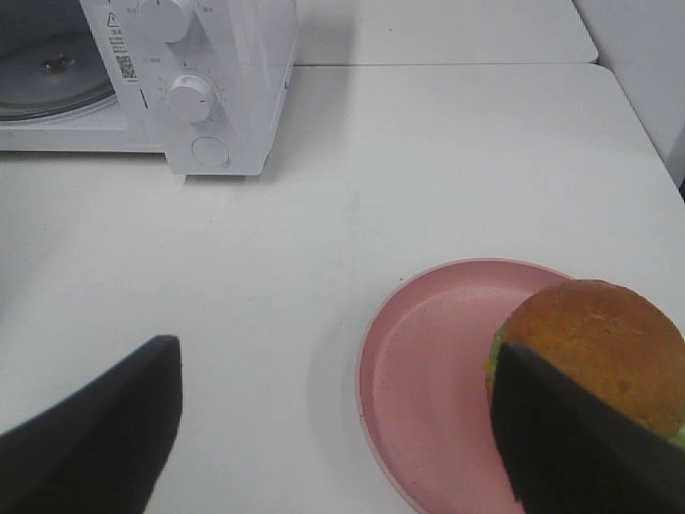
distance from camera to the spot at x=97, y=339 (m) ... 0.43
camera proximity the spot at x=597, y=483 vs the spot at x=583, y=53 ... spot at x=597, y=483
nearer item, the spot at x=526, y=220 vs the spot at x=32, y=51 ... spot at x=526, y=220
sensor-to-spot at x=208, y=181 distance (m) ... 0.55
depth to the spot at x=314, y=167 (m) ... 0.56
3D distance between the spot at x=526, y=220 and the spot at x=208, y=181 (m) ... 0.31
